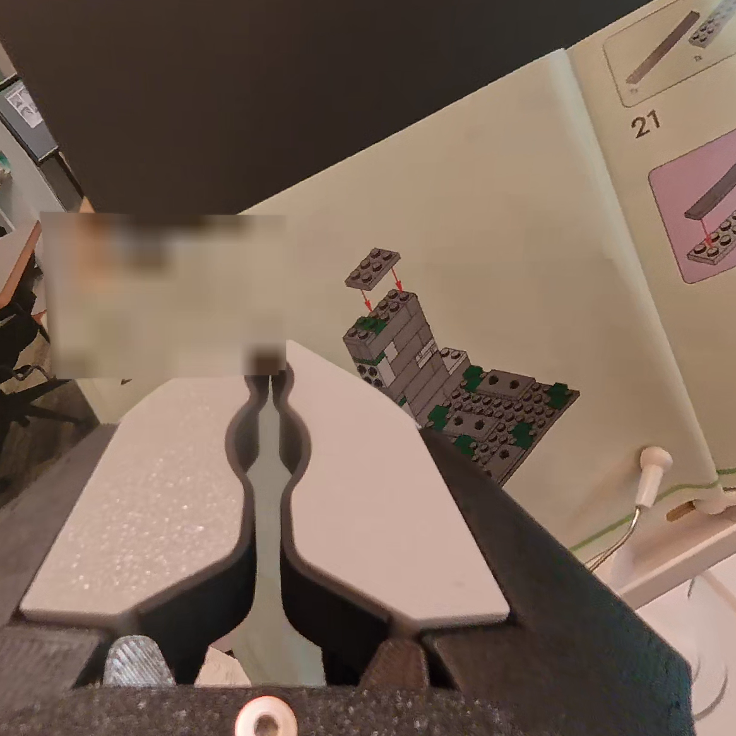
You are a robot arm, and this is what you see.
more distant: the spot at pixel 317,190 or the spot at pixel 187,413: the spot at pixel 317,190
camera depth of the spot at pixel 399,529: 7.7 cm
depth reading for the spot at pixel 495,371: 19.5 cm
depth of the spot at pixel 506,652: 6.4 cm
the spot at pixel 397,202 observed depth: 17.6 cm
the spot at pixel 399,529 ↔ the spot at pixel 317,190 distance: 12.5 cm
the spot at pixel 411,242 depth: 17.9 cm
estimated 3D distance, the spot at pixel 187,413 to the spot at pixel 495,371: 12.9 cm
